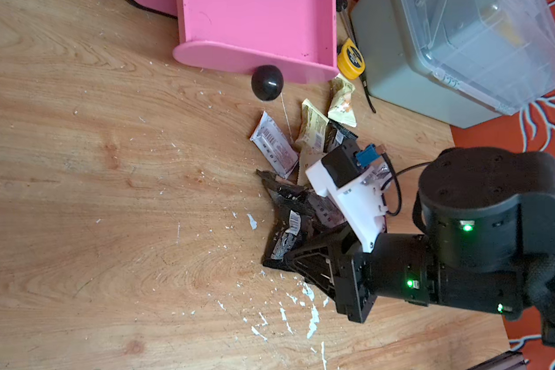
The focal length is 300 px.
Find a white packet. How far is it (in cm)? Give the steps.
Position in the image: (273, 143)
Opposite edges: (257, 124), (293, 171)
Size in the image = sqrt((293 - 257)^2 + (171 - 124)^2) = 59 px
Actual size: about 7.3 cm
Depth = focal length * actual size / size in the image = 300 * 7.3 / 59 = 37.1 cm
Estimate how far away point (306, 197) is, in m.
0.353
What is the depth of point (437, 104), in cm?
61.5
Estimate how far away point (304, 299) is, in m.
0.365
